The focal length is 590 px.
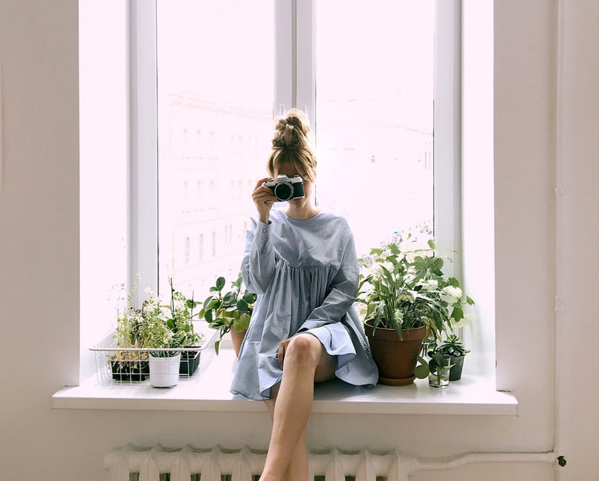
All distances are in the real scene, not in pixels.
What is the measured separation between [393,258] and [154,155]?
880 mm

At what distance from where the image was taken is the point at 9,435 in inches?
66.7

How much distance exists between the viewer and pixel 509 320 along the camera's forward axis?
1.62 m

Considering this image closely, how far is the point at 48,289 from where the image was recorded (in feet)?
5.50

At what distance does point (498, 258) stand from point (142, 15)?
4.55 ft

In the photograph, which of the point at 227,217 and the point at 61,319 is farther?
the point at 227,217

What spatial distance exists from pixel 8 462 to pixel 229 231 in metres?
0.95

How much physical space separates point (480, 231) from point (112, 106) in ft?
3.93

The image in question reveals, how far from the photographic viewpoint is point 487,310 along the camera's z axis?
1.69 metres

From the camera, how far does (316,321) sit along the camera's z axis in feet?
5.46

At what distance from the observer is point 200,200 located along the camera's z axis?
2.03 meters

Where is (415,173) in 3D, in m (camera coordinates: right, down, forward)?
(0.39, -0.22, 1.99)

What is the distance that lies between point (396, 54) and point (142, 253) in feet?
3.56

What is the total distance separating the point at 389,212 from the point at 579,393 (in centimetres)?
79

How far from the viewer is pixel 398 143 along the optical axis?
1988 millimetres

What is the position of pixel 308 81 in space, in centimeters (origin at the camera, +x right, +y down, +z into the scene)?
(3, -53, 196)

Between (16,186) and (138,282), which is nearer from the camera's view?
(16,186)

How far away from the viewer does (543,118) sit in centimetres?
160

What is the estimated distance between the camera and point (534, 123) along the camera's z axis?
1604 mm

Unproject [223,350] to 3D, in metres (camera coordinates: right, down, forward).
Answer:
(-0.26, 0.38, 2.04)

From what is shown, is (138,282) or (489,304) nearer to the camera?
(489,304)
